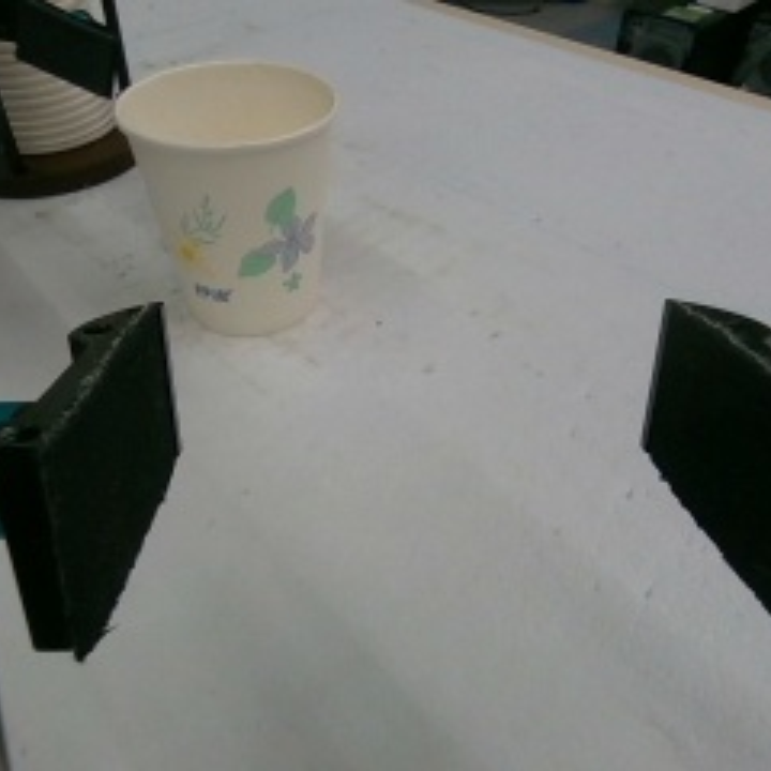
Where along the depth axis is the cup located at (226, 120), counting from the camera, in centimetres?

The range from the camera to the cup located at (226, 120) is 25.9 centimetres.

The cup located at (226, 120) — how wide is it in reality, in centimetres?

The cup located at (226, 120) measures 5.8 centimetres across.

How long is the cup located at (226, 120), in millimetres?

The maximum extent of the cup located at (226, 120) is roughly 98 millimetres.

